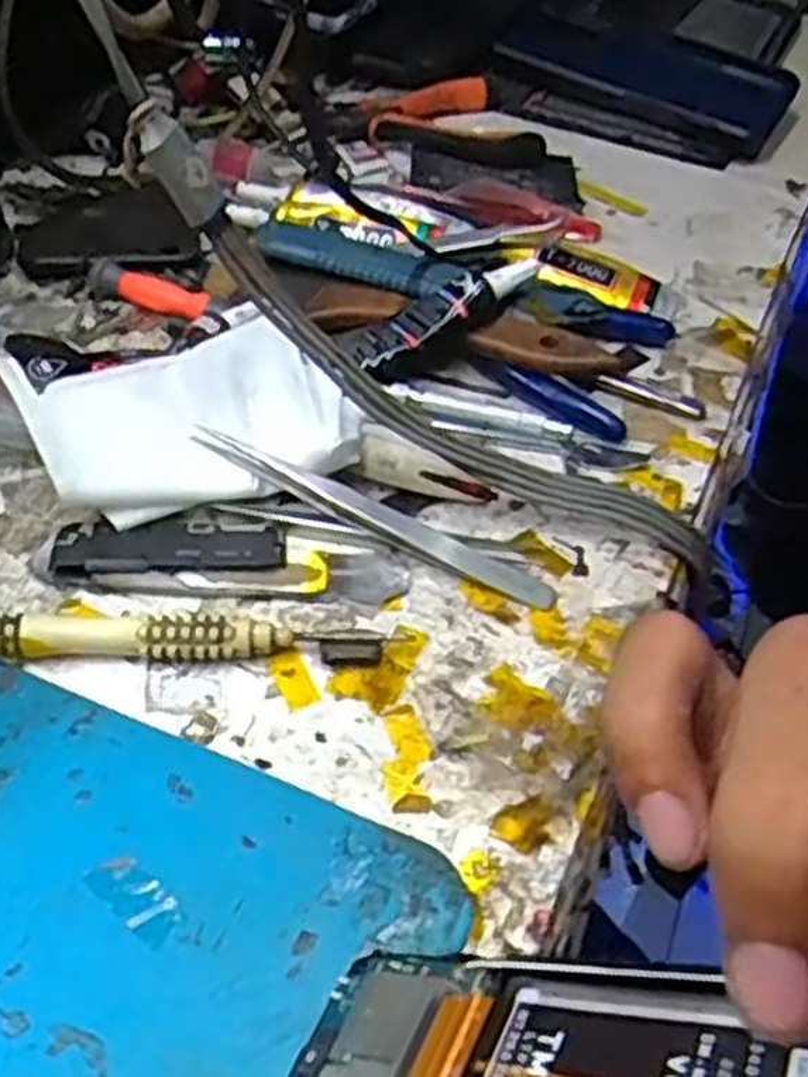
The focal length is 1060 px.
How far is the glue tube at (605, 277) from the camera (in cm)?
46.4
